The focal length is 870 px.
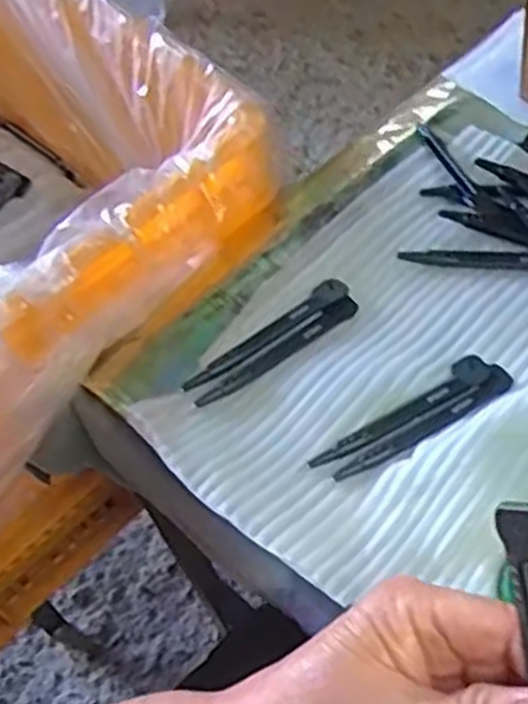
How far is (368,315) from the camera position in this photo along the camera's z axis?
1.447ft

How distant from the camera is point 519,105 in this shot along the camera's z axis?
507 millimetres

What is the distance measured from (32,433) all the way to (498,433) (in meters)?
0.225

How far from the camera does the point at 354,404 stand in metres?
0.407

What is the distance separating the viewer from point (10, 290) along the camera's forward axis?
0.421 meters

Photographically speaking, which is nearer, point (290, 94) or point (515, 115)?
point (515, 115)

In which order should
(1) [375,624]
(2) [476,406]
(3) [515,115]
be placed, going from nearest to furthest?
(1) [375,624] < (2) [476,406] < (3) [515,115]

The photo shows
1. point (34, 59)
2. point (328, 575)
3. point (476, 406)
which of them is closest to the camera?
point (328, 575)

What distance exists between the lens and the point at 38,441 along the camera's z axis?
0.440 m

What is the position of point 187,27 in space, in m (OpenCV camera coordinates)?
(-0.115, -0.503, 1.405)

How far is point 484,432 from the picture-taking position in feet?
1.250

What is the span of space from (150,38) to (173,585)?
0.596 meters

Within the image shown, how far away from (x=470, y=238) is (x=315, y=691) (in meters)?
0.279

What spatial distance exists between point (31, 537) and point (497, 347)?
0.317 metres

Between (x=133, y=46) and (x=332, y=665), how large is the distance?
39.0cm

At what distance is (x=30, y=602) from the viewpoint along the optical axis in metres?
0.597

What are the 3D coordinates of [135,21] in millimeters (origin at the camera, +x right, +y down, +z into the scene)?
(-72, -189, 522)

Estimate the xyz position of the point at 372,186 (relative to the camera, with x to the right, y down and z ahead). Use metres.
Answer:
(0.061, -0.092, 0.490)

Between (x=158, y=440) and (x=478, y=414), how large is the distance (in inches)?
5.71

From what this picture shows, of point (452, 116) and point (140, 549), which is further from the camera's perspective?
point (140, 549)

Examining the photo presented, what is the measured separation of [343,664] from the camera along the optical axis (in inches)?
10.00

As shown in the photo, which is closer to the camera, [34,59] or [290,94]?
[34,59]

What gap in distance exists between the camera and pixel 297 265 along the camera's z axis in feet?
1.504
